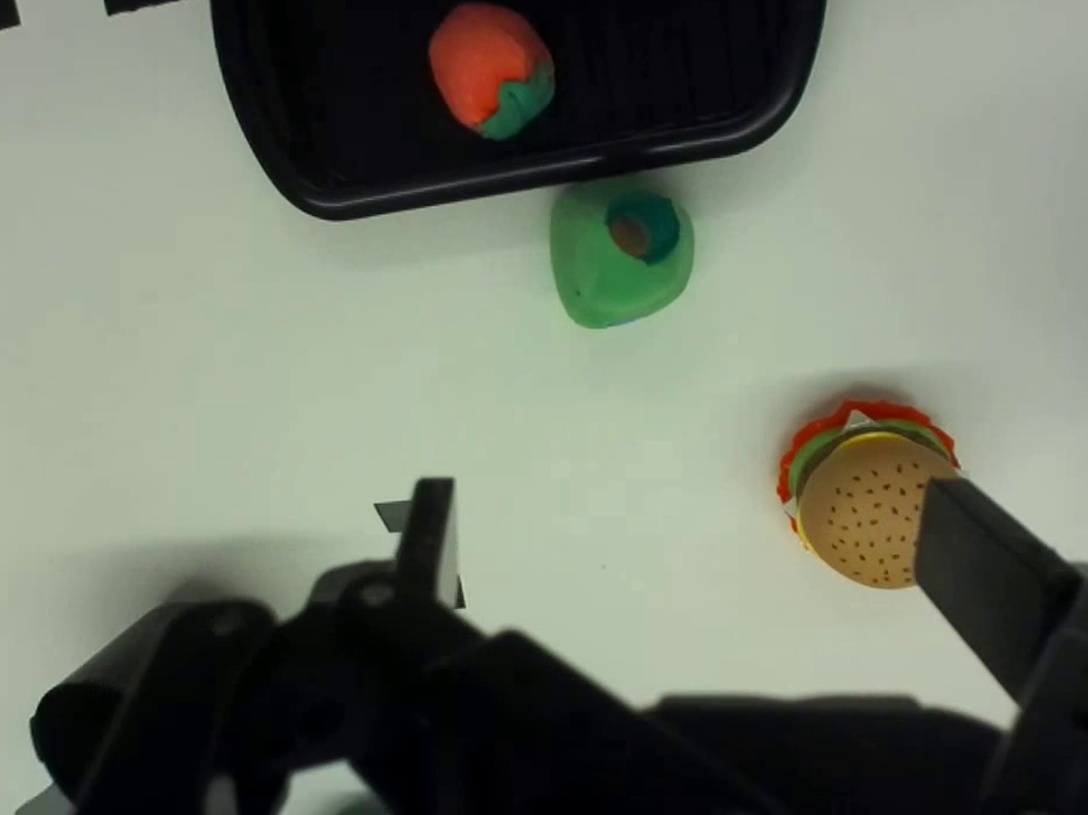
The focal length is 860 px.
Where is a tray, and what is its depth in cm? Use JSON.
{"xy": [690, 68], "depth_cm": 36.8}
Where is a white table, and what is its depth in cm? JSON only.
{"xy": [279, 358], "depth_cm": 44.7}
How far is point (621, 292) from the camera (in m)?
0.333
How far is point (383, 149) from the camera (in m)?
0.403
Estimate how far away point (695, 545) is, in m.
0.434
